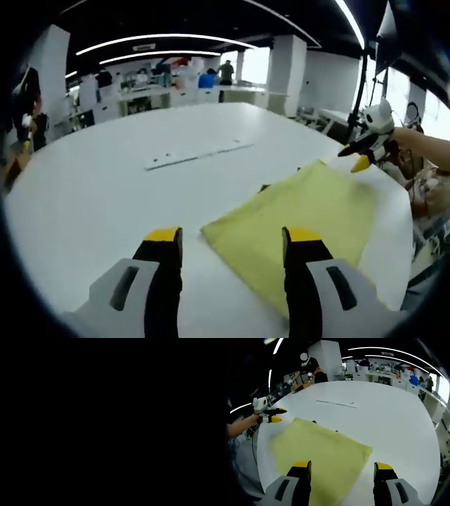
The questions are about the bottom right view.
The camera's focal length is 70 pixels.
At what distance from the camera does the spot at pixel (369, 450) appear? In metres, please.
0.174 m
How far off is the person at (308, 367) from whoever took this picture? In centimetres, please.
97.5 cm
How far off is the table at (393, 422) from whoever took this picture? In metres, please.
0.230 m
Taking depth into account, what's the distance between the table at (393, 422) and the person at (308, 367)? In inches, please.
62.5 in
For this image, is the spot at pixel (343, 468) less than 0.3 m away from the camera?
yes
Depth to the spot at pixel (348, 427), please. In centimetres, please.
24.6 cm
